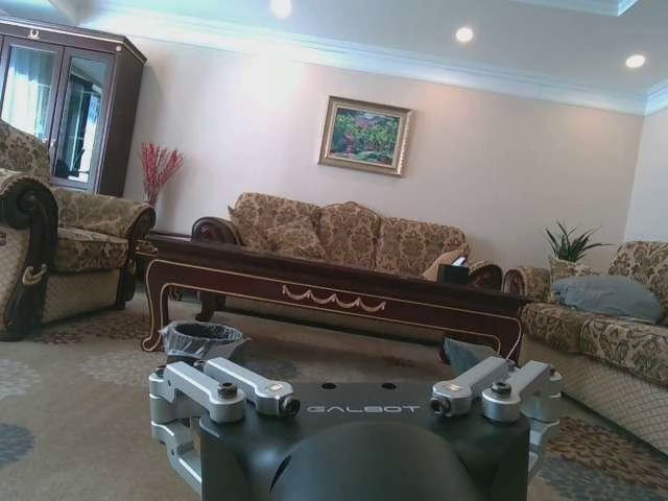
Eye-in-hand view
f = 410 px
Comparing how far point (x=317, y=146) and point (x=259, y=247) are from the camera, the nearer is point (x=259, y=247).
The scene depth at point (x=472, y=24) is 10.6 ft.
From the lens, point (x=526, y=118) is about 12.6 ft away.
The depth of point (x=307, y=136) is 12.6 ft.
The z-distance from the camera to point (x=614, y=269) is 8.6 ft.
As the crow flies, point (x=259, y=247) to point (x=317, y=146) is 4.4 ft.
